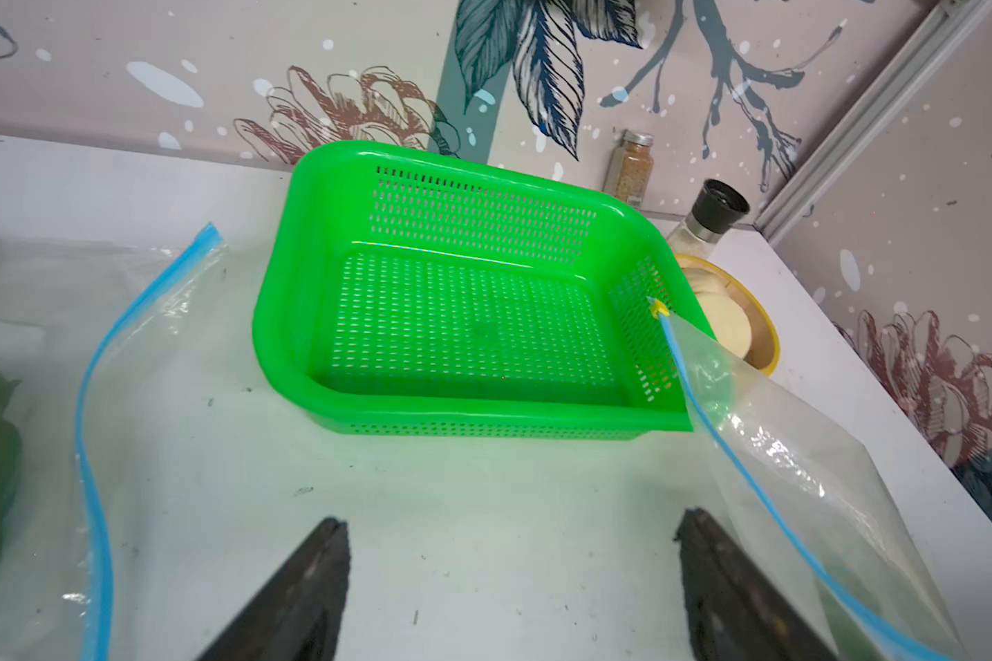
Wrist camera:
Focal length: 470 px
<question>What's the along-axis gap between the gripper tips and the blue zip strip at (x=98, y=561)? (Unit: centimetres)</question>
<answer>Roughly 9.1cm</answer>
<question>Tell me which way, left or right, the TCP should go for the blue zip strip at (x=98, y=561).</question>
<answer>Left</answer>
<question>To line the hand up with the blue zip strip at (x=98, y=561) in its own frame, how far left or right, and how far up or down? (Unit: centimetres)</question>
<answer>Left by 21.5cm, then down by 15.1cm</answer>
